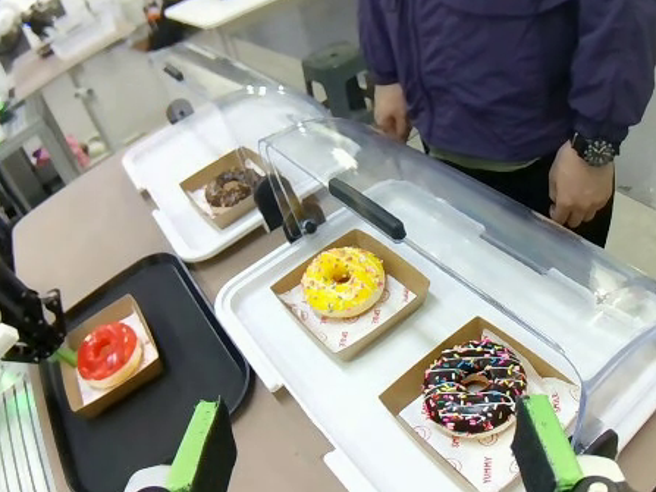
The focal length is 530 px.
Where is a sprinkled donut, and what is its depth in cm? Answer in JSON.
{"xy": [486, 363], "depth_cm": 46.6}
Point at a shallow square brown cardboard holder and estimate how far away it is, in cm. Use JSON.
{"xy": [398, 268], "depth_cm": 60.4}
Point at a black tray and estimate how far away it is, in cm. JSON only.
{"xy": [137, 435], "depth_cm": 51.9}
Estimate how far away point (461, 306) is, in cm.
56.8
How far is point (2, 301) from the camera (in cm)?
48.1
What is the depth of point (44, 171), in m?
2.39
